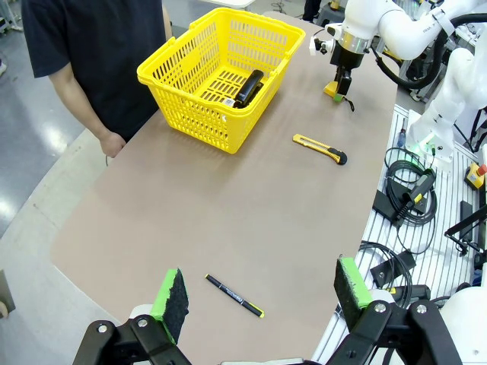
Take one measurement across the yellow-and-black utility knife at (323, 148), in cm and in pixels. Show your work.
True size: about 14.4 cm
Edges: (295, 134), (346, 160)
Size in the image = sqrt((346 - 295)^2 + (160 - 134)^2) = 57 px
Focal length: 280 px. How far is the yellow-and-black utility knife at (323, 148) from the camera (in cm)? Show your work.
Depth = focal length * true size / size in the image = 280 * 14.4 / 57 = 70.7 cm
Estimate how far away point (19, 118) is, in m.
1.800
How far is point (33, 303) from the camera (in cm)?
116.8
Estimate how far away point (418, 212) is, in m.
0.755
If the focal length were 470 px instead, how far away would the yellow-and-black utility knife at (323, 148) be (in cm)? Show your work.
Depth = focal length * true size / size in the image = 470 * 14.4 / 57 = 118.7 cm
